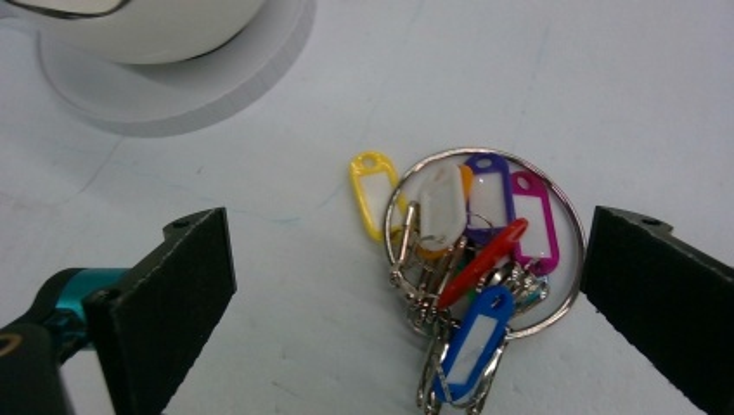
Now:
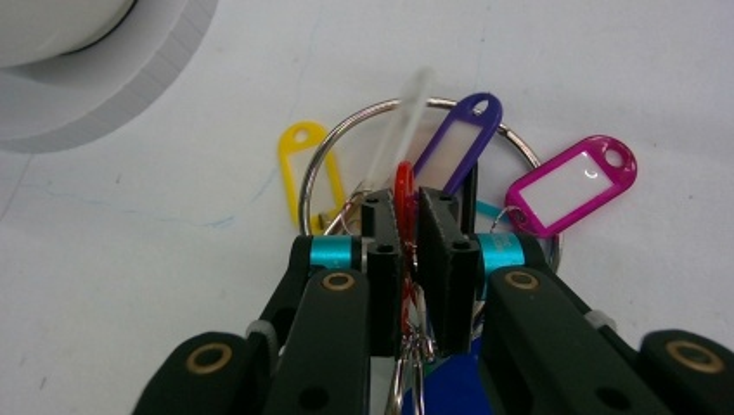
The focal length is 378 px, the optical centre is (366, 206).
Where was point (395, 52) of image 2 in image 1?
[452, 109]
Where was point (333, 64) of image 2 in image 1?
[400, 109]
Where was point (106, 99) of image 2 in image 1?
[206, 103]
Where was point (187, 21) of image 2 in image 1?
[283, 52]
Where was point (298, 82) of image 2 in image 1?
[369, 118]
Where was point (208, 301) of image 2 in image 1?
[268, 286]
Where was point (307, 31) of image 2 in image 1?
[381, 79]
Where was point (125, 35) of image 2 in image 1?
[230, 54]
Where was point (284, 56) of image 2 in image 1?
[360, 95]
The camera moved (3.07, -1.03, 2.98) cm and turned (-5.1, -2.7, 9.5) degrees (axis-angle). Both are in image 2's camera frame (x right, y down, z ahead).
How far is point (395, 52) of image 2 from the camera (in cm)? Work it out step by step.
In image 1: (452, 109)
Lens distortion: small
Without the rotation = (452, 109) rotated by (5.1, 2.7, -9.5) degrees = (453, 56)
Disparity in x = 453 - 395 = 58 px
Pixels from centre = 453 - 366 = 87 px
Depth = (focal length * move right - pixels from centre * move ahead) / disparity = (378 * 3.07 - 87 * 2.98) / 58 = (1160.46 - 259.26) / 58 = 901.2 / 58 = 15.5 cm
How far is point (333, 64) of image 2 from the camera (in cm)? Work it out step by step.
In image 1: (400, 109)
Lens distortion: small
Without the rotation = (400, 109) rotated by (5.1, 2.7, -9.5) degrees = (399, 66)
Disparity in x = 399 - 333 = 66 px
Pixels from centre = 399 - 366 = 33 px
Depth = (focal length * move right - pixels from centre * move ahead) / disparity = (378 * 3.07 - 33 * 2.98) / 66 = (1160.46 - 98.34) / 66 = 1062.12 / 66 = 16.1 cm
